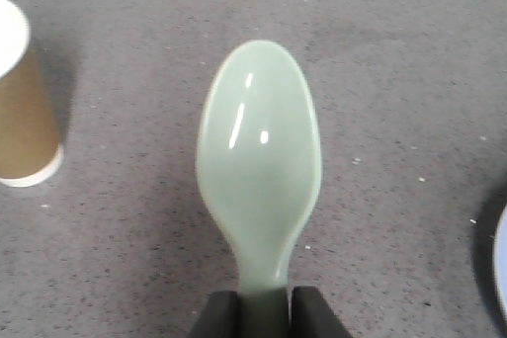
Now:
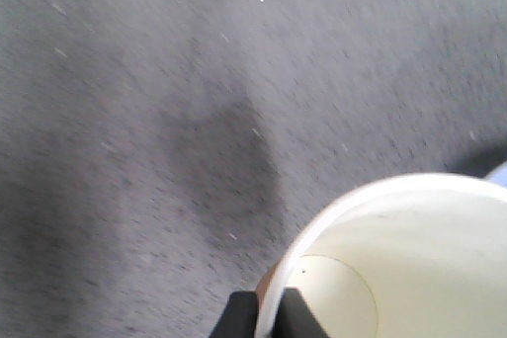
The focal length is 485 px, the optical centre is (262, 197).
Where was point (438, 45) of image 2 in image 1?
[506, 82]
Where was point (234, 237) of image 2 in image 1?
hidden
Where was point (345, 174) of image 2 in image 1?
[411, 166]
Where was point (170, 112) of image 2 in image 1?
hidden
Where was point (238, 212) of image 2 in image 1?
hidden
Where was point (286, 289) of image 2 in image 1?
moved
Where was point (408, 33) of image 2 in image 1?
[479, 71]
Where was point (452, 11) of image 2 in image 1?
out of view
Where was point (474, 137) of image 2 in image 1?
out of view
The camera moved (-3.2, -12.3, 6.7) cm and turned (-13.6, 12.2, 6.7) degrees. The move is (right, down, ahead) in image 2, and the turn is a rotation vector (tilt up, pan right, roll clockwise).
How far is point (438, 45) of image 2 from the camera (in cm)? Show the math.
Match in image 1: (506, 82)
Lens distortion: small
Without the rotation = (506, 82) rotated by (13.6, -12.2, -6.7) degrees = (382, -58)
Shift in y = -58 - 45 = -103 px
Pixels from centre = -58 - 197 = -255 px
Depth = (focal length × move down - pixels from centre × move ahead) / shift = (485 × (-12.3) - (-255) × 6.7) / (-103) = (-5965.5 - (-1708.5)) / (-103) = -4257 / (-103) = 41.3 cm
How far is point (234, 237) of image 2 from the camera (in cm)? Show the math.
Match in image 1: hidden, so can't triangulate
Estimated depth ≈ 33.2 cm
